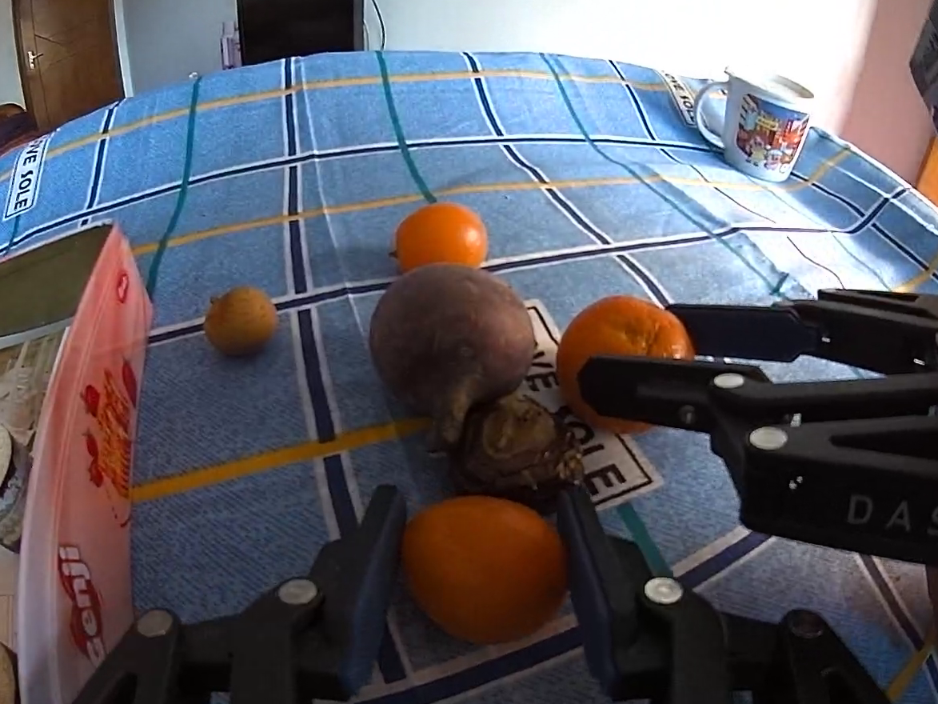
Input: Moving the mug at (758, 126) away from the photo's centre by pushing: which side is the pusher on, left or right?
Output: left
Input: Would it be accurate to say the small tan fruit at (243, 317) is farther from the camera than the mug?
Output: no
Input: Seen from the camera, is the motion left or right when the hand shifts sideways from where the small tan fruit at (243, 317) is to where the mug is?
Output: right
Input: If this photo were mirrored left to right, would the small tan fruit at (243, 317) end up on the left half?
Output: no
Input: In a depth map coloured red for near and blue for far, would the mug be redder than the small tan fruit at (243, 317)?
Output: no
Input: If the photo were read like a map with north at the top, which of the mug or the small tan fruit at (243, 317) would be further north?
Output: the mug
